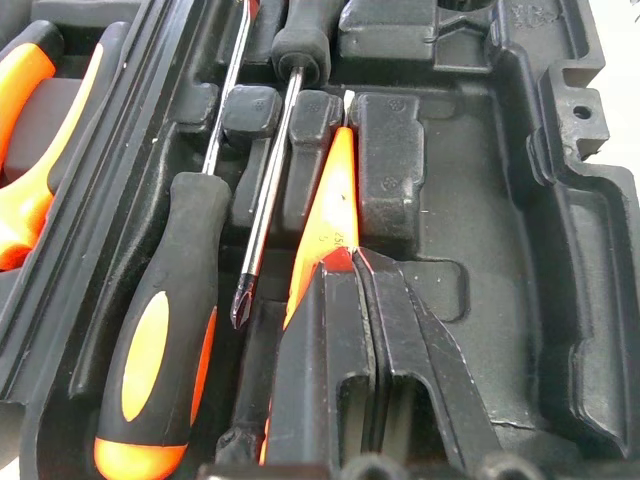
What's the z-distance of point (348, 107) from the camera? The depth is 0.134 metres.
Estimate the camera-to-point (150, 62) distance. Close to 0.140 metres.
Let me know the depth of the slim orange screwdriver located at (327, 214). 0.129 metres.
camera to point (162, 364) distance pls That's 0.099 metres.
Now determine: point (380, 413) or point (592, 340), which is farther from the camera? It would be point (592, 340).
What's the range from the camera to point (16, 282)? Somewhere near 0.106 metres.
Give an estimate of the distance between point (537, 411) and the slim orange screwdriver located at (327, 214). Just about 0.082 metres.
